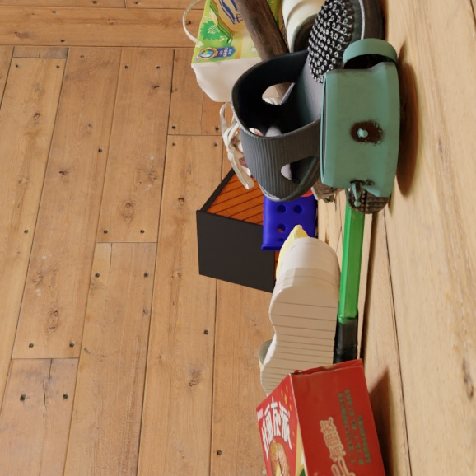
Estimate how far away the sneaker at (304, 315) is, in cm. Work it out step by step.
Opposite edges: (291, 235), (267, 394)
Real span across the line of sight ≈ 18.4 cm
Span in the image = √((291 - 267)² + (394 - 235)²) = 161 px
Focal length ≈ 760 px
Depth = focal length × real span / span in the image = 760 × 18.4 / 161 = 86.9 cm
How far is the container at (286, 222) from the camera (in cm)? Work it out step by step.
Opposite edges: (265, 196), (265, 250)
Real span across the line of sight ≈ 8.5 cm
Span in the image = 250 - 196 = 54 px
Depth = focal length × real span / span in the image = 760 × 8.5 / 54 = 119.6 cm
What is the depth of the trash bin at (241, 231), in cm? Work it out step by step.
Opposite edges: (233, 170), (237, 285)
Real span across the line of sight ≈ 20.3 cm
Span in the image = √((237 - 233)² + (285 - 170)²) = 115 px
Depth = focal length × real span / span in the image = 760 × 20.3 / 115 = 134.2 cm
